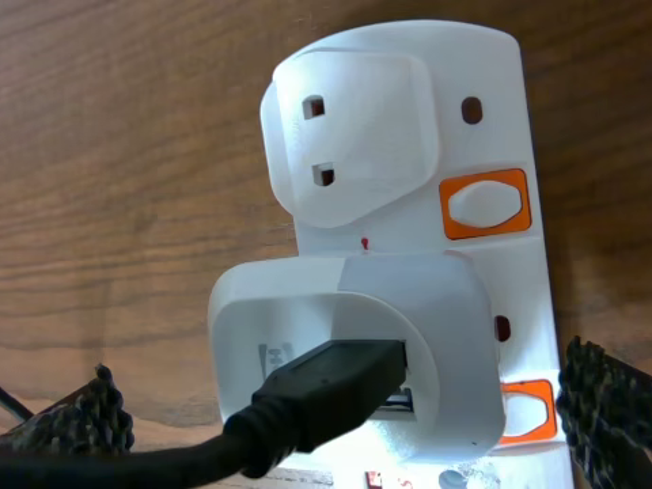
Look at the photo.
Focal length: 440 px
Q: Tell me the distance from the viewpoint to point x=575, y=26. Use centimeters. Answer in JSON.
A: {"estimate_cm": 12.1}
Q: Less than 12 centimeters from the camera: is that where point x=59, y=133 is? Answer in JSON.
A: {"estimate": false}
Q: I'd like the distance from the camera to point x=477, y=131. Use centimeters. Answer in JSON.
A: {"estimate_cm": 10.8}
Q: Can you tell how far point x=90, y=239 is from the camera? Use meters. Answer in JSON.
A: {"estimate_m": 0.198}
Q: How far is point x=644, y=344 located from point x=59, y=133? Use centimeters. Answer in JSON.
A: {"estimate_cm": 23.7}
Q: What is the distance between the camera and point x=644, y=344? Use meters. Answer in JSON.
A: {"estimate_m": 0.123}
